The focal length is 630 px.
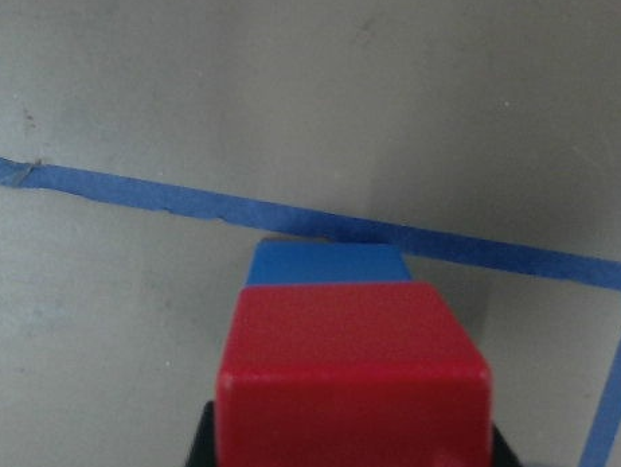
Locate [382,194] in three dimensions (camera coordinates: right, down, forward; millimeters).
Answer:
(24, -13, 208)

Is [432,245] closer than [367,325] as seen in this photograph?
No

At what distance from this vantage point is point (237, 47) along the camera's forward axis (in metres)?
0.20

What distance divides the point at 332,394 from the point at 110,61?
133mm

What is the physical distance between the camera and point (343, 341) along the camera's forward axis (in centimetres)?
13.0

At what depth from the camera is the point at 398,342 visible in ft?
0.42

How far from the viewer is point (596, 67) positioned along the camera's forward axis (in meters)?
0.20

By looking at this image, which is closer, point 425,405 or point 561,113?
point 425,405

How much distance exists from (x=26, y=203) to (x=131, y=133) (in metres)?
0.04

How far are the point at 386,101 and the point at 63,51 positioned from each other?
104 mm

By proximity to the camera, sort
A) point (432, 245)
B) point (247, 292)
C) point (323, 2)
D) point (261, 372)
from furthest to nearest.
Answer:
point (432, 245) > point (323, 2) > point (247, 292) > point (261, 372)

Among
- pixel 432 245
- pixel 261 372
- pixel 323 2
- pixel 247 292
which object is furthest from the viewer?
pixel 432 245

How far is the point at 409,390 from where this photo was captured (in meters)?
0.12

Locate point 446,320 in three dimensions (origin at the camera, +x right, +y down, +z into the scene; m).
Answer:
(0.030, 0.019, 0.137)

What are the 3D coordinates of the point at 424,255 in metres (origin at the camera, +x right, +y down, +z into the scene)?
(0.039, 0.007, 0.214)

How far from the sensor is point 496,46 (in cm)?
19.5

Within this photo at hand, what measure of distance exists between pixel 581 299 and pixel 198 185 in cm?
13.7

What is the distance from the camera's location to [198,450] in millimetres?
132

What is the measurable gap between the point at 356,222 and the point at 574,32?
90 millimetres

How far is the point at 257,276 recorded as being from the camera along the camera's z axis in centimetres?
18.0

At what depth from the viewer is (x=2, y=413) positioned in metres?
0.23

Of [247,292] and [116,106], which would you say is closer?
[247,292]

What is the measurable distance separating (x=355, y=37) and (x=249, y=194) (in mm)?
61
